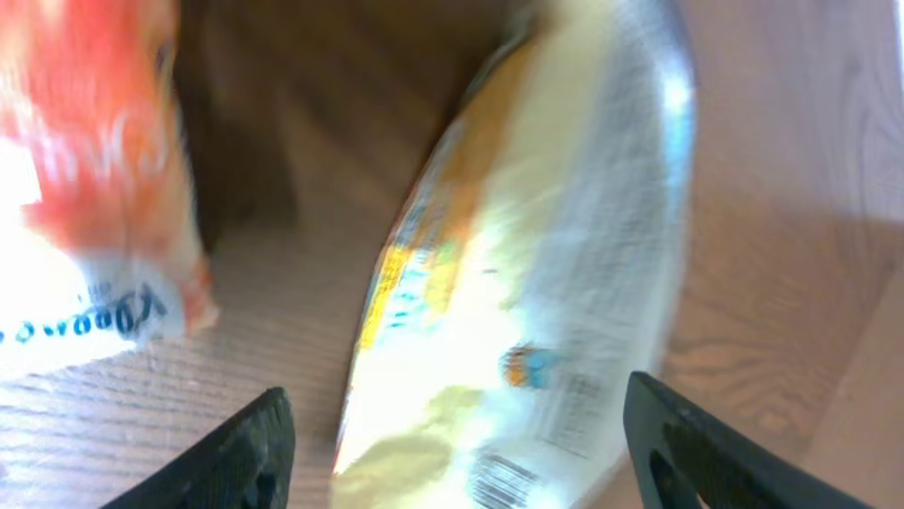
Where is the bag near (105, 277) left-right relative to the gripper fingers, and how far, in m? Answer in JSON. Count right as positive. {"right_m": -0.063}
